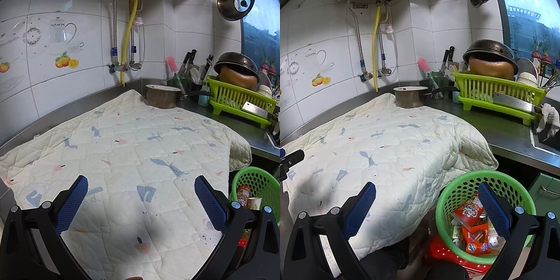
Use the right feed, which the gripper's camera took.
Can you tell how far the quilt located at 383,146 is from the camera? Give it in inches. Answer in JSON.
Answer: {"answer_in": 15.8}
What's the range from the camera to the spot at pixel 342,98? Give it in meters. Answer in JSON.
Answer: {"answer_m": 0.574}
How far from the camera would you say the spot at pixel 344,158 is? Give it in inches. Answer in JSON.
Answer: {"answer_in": 14.7}
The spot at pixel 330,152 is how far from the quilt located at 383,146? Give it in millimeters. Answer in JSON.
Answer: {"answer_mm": 220}
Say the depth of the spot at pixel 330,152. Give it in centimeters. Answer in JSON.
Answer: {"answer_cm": 41.1}
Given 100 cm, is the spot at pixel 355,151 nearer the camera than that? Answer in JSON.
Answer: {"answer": true}
